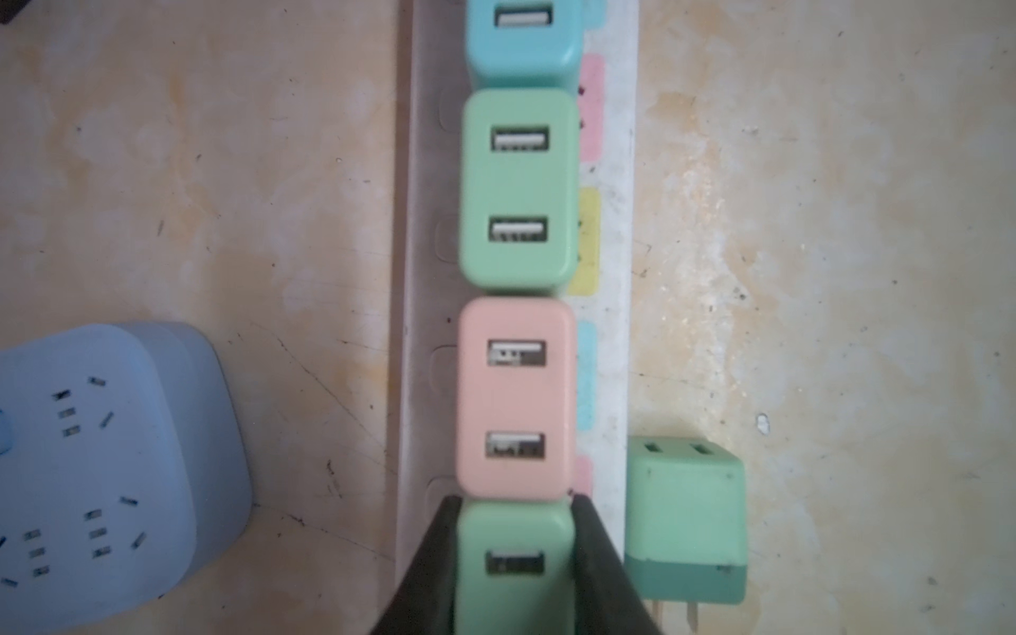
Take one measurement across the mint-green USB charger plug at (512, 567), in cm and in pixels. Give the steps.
Real size ≈ 2.4 cm
Edges: (457, 567), (573, 567)
Size in the image = 573 − 457 = 116 px
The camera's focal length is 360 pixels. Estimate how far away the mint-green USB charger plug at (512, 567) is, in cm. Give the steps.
Distance from the camera = focal length × real size / size in the image = 360 × 2.4 / 116 = 7.4 cm
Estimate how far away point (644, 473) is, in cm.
12.3
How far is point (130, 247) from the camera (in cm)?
16.0
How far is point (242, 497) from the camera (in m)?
0.148
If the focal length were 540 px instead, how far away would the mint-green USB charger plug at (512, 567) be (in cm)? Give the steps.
Distance from the camera = focal length × real size / size in the image = 540 × 2.4 / 116 = 11.2 cm
